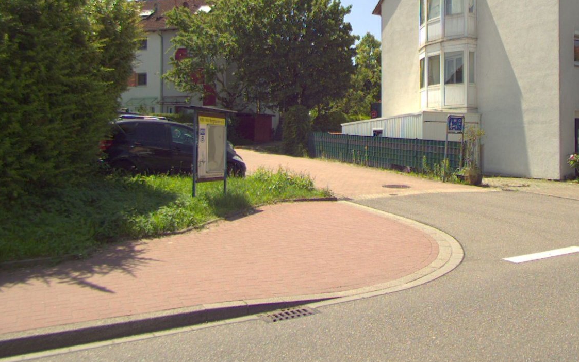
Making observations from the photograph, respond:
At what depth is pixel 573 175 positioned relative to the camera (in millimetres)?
16408

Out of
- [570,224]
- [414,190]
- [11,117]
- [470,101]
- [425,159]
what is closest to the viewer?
[11,117]

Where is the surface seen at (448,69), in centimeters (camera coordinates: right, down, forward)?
(739, -494, 2275)

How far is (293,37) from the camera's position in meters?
28.0

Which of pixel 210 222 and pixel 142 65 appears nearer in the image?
pixel 210 222

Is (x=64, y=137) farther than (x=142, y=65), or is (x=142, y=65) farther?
(x=142, y=65)

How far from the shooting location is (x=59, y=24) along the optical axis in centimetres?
725

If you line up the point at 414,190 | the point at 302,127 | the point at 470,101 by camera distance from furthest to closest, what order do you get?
the point at 302,127
the point at 470,101
the point at 414,190

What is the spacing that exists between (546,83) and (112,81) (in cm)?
1439

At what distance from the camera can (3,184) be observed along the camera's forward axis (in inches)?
267

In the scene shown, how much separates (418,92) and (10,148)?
18.3 meters

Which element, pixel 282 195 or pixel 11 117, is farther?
pixel 282 195

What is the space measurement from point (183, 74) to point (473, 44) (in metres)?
20.4

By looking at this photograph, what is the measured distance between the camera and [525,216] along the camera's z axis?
927 cm

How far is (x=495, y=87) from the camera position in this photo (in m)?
19.0

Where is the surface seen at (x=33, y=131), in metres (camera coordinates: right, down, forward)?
(-3.42, -0.65, 7.11)

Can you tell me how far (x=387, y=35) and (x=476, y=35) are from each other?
6.21 metres

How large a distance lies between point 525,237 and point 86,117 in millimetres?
7179

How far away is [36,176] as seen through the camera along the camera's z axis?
24.6 ft

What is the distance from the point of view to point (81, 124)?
821 centimetres

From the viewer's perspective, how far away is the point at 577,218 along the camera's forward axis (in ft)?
29.5

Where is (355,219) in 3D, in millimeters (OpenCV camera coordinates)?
(1151, 639, 8753)

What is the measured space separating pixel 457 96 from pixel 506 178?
4933mm
